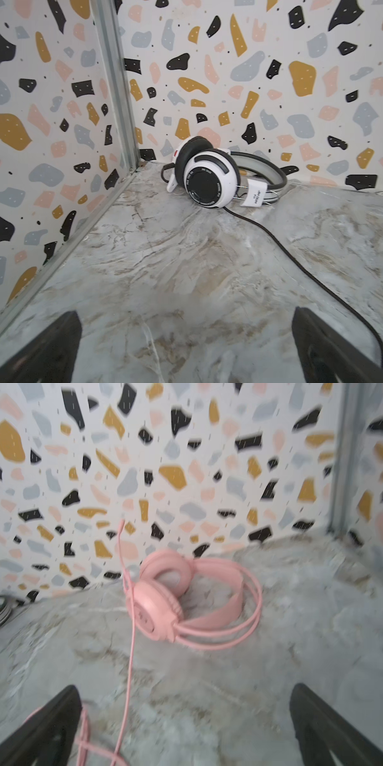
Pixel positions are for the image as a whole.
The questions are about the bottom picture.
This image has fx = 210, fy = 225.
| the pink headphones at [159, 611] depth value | 0.317 metres |
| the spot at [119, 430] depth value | 0.403 metres |
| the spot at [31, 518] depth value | 0.490 metres |
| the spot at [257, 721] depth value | 0.248 metres |
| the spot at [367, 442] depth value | 0.389 metres |
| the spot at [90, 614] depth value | 0.479 metres |
